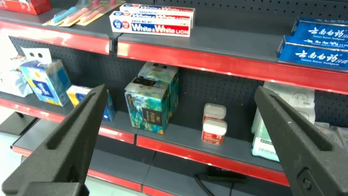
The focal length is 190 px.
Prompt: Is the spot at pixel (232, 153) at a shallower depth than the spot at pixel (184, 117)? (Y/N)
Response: Y

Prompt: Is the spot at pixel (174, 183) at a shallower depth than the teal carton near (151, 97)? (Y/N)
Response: N

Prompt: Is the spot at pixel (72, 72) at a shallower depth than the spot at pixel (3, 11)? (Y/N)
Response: N

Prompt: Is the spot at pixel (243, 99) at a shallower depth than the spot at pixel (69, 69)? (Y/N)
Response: Y

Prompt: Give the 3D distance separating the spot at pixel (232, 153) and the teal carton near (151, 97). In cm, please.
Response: 34.9 centimetres

